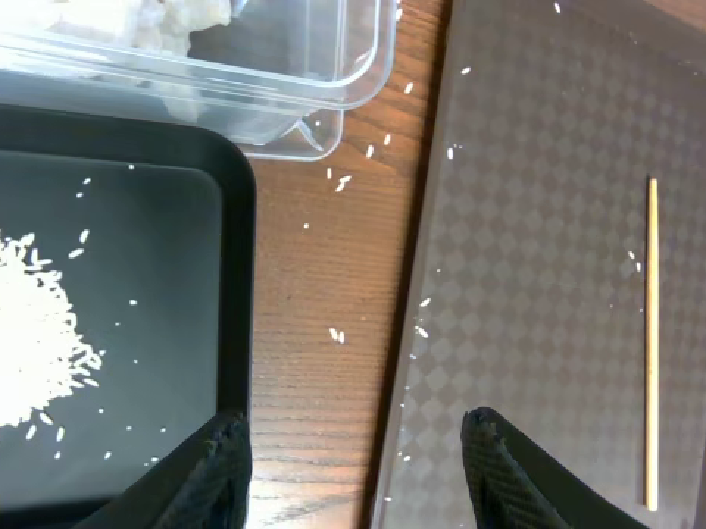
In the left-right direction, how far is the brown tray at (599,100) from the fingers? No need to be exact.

17cm right.

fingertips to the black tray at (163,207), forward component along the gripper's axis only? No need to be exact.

~14cm.

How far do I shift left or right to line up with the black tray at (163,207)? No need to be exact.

9cm left.

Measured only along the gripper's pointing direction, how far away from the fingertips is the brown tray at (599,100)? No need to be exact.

~27cm.

